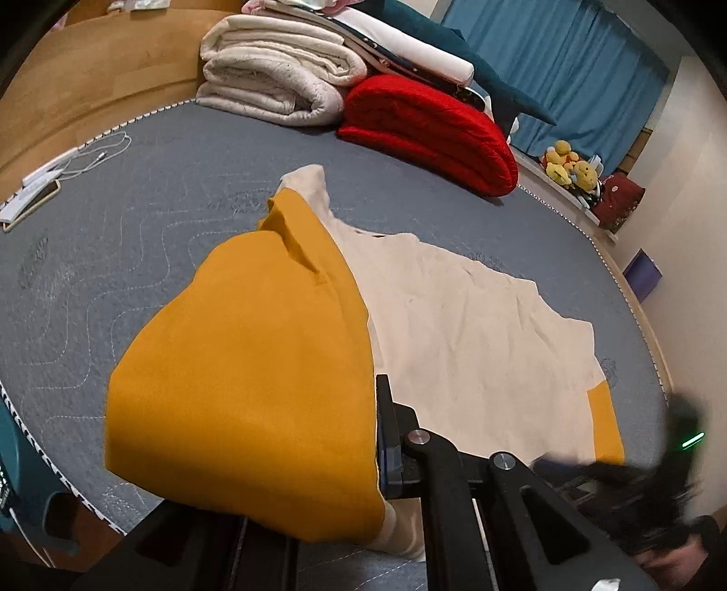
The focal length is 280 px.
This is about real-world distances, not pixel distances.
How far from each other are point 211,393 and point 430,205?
61.8cm

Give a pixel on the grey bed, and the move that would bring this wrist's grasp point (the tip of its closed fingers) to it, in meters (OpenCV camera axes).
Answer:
(136, 218), offset (-0.331, -0.167, 0.167)

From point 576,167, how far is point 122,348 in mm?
1803

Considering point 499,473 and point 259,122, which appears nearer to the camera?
point 499,473

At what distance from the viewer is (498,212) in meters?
0.753

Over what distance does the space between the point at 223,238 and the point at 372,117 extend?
1.973 feet

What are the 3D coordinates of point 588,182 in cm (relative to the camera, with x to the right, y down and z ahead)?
(120.9, -68.0, 101.9)

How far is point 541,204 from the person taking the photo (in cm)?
116.9

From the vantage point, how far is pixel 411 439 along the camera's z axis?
80 millimetres

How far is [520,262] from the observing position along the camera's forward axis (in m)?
0.573

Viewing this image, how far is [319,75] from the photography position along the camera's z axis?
2.016ft

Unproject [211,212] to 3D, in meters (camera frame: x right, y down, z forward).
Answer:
(-0.221, -0.143, 0.354)

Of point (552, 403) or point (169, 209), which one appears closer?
point (552, 403)

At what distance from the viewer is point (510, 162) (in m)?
0.673

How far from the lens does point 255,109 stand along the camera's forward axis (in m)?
0.661

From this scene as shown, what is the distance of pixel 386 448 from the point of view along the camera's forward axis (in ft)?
0.250

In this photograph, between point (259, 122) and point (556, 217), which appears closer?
point (259, 122)

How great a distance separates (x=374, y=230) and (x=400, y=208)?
0.123m
